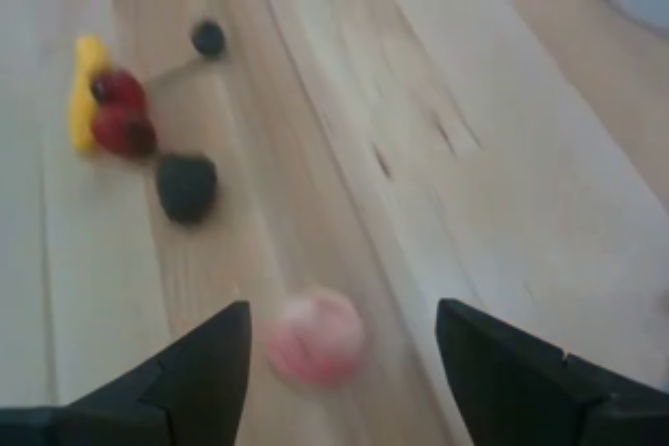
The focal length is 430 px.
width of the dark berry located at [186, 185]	22 mm.
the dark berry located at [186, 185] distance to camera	156 mm.
